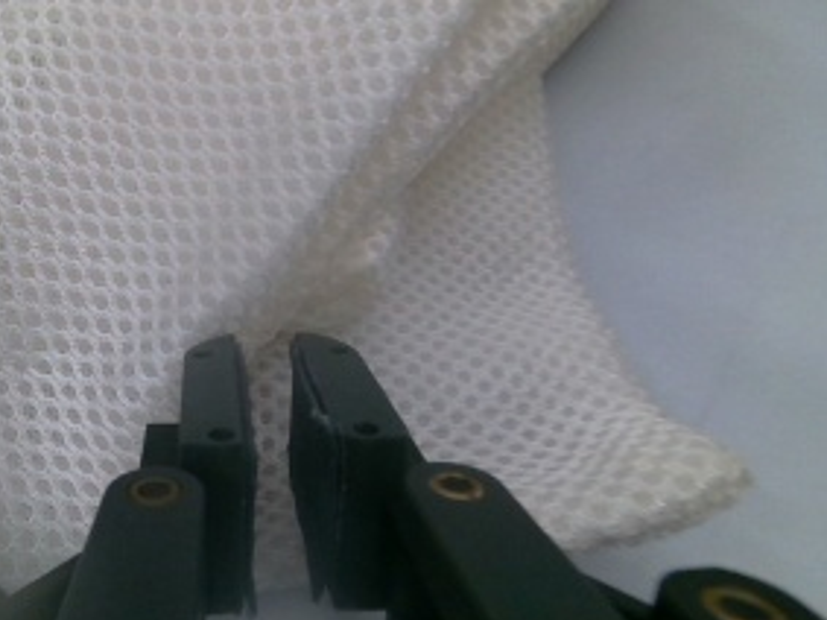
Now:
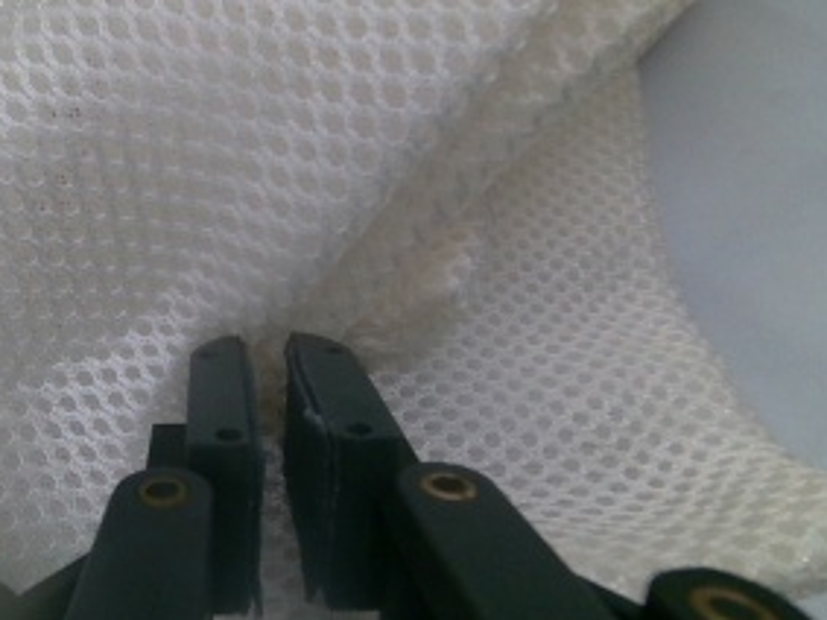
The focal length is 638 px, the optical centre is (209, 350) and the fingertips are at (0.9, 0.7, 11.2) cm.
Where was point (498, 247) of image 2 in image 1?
[414, 233]
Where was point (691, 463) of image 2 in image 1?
[580, 424]
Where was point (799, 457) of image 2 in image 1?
[669, 415]
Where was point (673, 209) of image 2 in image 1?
[574, 199]
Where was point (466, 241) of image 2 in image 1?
[383, 224]
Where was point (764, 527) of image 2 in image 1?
[630, 478]
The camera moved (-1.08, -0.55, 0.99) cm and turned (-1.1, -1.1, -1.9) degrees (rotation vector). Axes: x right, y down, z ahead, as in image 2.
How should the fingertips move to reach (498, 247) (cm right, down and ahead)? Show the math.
Match in image 1: (414, 233)
Lens distortion: small
Corrected for the turn = (414, 233) rotated by (1.1, 1.1, 1.9) degrees = (432, 227)
Parallax in x = 432 - 498 = -66 px
Pixels from centre = 432 - 209 = 223 px
Depth = (focal length * move right - pixels from centre * move ahead) / parallax = (638 * (-1.08) - 223 * 0.99) / (-66) = (-689.04 - 220.77) / (-66) = -909.81 / (-66) = 13.8 cm
Right of the camera = (x - centre x) * depth / focal length = (498 - 209) * 13.8 / 638 = 6.3 cm
Down from the camera = (y - centre y) * depth / focal length = (247 - 350) * 13.8 / 638 = -2.2 cm
From the fingertips = (right, down, depth) - fingertips = (6.3, -2.2, 13.8) - (0.9, 0.7, 11.2) = (5.4, -2.9, 2.6) cm
If I closed now, would that point be between the fingertips? no
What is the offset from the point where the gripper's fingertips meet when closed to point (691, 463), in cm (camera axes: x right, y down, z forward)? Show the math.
Match in image 1: (580, 424)
Lens distortion: small
Corrected for the turn = (580, 424) rotated by (1.1, 1.1, 1.9) degrees = (593, 425)
Parallax in x = 593 - 691 = -98 px
Pixels from centre = 593 - 209 = 384 px
Depth = (focal length * move right - pixels from centre * move ahead) / parallax = (638 * (-1.08) - 384 * 0.99) / (-98) = (-689.04 - 380.16) / (-98) = -1069.2 / (-98) = 10.9 cm
Right of the camera = (x - centre x) * depth / focal length = (691 - 209) * 10.9 / 638 = 8.2 cm
Down from the camera = (y - centre y) * depth / focal length = (463 - 350) * 10.9 / 638 = 1.9 cm
From the fingertips = (right, down, depth) - fingertips = (8.2, 1.9, 10.9) - (0.9, 0.7, 11.2) = (7.3, 1.2, -0.3) cm
If I closed now, would that point be between the fingertips? no
